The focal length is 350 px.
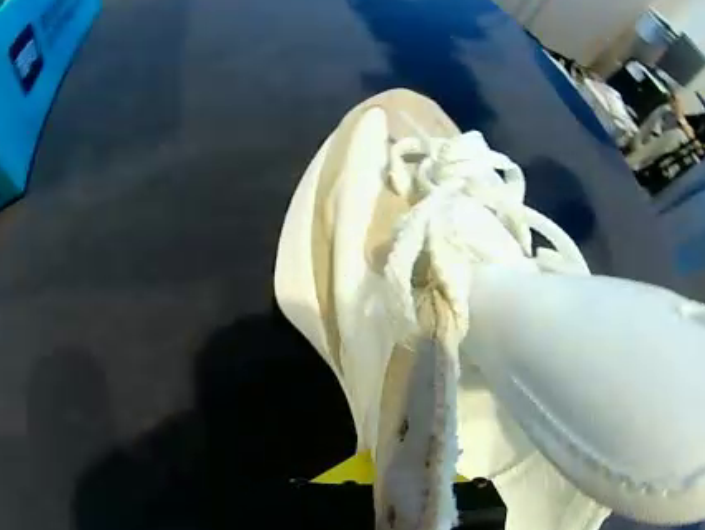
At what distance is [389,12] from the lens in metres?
0.352

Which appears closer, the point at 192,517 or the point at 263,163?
the point at 192,517

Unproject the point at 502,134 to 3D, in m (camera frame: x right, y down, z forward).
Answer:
(0.134, -0.125, 0.289)

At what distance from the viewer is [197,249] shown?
193mm

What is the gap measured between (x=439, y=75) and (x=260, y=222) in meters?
0.238

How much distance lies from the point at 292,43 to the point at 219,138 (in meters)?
0.140

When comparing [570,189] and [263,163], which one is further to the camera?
[570,189]

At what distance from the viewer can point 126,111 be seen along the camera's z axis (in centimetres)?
22.5

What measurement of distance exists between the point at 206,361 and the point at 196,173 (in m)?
0.123

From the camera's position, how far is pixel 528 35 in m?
0.432

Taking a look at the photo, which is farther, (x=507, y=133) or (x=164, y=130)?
(x=507, y=133)

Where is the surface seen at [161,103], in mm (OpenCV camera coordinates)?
(-157, -135, 233)

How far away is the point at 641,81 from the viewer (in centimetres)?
147.7

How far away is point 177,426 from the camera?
15.3 cm

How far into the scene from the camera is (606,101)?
158.3cm

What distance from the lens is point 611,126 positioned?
1.591m

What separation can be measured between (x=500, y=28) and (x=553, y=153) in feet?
0.896

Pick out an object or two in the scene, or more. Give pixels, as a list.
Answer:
- raised padded tongue (646, 396)
